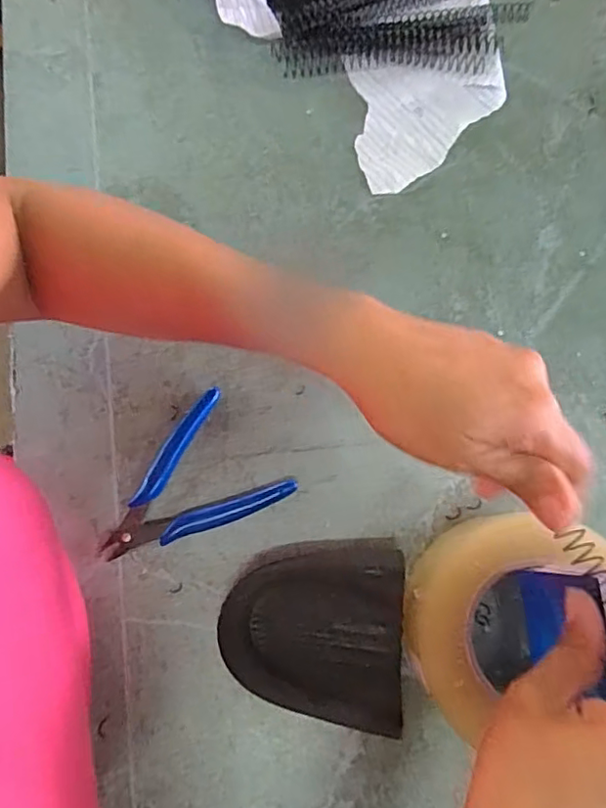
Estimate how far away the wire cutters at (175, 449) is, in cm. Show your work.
Edges: (101, 553), (297, 484)
True size ≈ 13.3 cm
Size in the image = √((297 - 101)² + (553 - 484)²) = 208 px
Focal length ≈ 580 px
Distance from the camera = focal length · true size / size in the image = 580 · 13.3 / 208 = 37.1 cm
